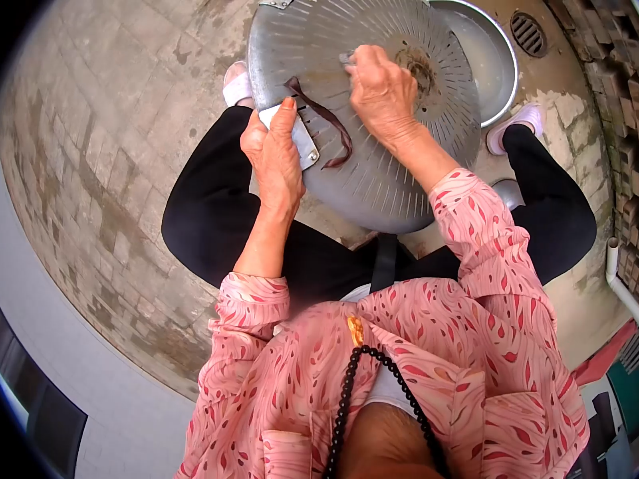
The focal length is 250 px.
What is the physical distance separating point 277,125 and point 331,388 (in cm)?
23.8

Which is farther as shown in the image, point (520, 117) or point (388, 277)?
point (520, 117)

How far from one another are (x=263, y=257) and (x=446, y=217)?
0.204m

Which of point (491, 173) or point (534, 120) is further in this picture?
point (491, 173)

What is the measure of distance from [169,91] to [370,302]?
74.4 cm

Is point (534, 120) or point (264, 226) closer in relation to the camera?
point (264, 226)

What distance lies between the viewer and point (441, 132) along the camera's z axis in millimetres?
339

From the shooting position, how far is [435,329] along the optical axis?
0.202 meters

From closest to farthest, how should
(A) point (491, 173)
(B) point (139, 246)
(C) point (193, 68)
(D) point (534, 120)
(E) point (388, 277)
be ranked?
1. (E) point (388, 277)
2. (D) point (534, 120)
3. (C) point (193, 68)
4. (A) point (491, 173)
5. (B) point (139, 246)

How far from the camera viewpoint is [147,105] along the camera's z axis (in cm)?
53.6

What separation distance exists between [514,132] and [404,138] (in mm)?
391

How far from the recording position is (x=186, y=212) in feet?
0.821

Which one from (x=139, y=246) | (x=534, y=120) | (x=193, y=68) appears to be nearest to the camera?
(x=534, y=120)

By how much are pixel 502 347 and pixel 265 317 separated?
24.0 cm

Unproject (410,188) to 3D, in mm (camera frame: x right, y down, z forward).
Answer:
(128, -72, 329)

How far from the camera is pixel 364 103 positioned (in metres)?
0.223

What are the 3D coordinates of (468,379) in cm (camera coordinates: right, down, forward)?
(9.2, 9.1, 11.7)

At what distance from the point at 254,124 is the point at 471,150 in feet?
1.377

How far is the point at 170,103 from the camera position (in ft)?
1.766

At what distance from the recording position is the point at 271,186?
0.230 m

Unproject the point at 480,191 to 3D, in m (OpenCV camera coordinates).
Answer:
(0.168, -0.051, 0.215)

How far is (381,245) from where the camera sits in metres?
0.390

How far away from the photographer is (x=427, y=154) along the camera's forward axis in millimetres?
226
